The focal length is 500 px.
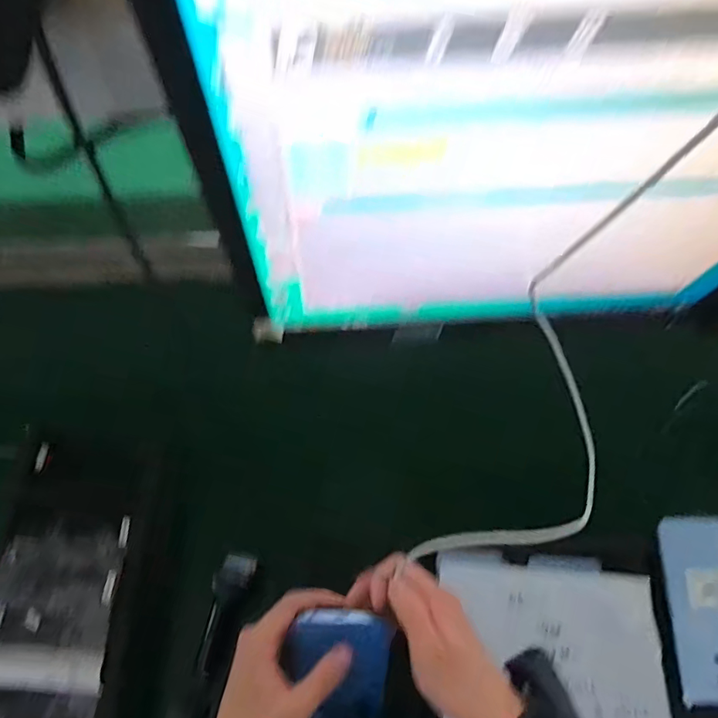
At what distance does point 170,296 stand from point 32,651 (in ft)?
1.805

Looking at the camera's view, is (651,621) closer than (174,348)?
Yes

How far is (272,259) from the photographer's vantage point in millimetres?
316

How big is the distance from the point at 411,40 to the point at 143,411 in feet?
2.351

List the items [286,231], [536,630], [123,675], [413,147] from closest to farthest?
[413,147] → [286,231] → [536,630] → [123,675]

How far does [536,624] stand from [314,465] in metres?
0.409

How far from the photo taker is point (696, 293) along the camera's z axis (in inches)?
16.31

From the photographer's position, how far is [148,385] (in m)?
0.794

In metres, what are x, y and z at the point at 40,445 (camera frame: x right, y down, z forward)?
(-0.492, 0.133, 0.719)

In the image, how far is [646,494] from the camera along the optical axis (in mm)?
538

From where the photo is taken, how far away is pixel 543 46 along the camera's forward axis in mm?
203

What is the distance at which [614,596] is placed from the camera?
0.506m

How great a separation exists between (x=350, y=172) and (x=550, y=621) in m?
0.469

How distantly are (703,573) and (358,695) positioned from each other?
366 mm

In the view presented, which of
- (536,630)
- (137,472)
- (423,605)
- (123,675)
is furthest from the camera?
(137,472)

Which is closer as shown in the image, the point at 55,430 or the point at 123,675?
the point at 123,675

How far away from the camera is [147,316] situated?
2.652 feet

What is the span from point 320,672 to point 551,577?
0.280m

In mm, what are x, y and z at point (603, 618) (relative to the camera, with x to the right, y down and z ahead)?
(242, 261, 493)

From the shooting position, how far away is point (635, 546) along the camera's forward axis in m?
0.524

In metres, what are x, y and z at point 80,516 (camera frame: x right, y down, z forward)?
(-0.410, 0.231, 0.681)

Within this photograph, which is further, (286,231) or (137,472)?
(137,472)

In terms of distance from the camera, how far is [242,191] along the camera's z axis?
0.851 ft
